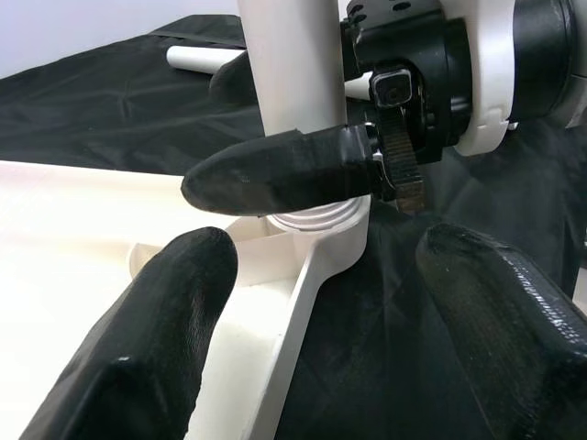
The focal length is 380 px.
Measure the straight-line distance from the spot at pixel (506,70) to the spot at pixel (100,325). Answer in inches. Reply in plain English. The segment joining the spot at pixel (506,70) and the spot at pixel (100,325) has a length of 4.8 inches.
What is the distance between the camera and the spot at pixel (405,90) (inches)? Reply in plain English. The camera depth at the spot at pixel (405,90) is 4.5 inches.
What depth does the camera see the spot at pixel (367,280) at (inches)? Reply in plain English. From the look of it, the spot at pixel (367,280) is 8.3 inches from the camera.
Depth of the spot at pixel (249,154) from the viewer (inches)? Reply in plain English. In camera coordinates, the spot at pixel (249,154) has a depth of 4.7 inches.
Please tell me the depth of the spot at pixel (506,70) as seen from the camera. Answer in inches. Reply in plain English. The spot at pixel (506,70) appears at a camera distance of 4.3 inches.
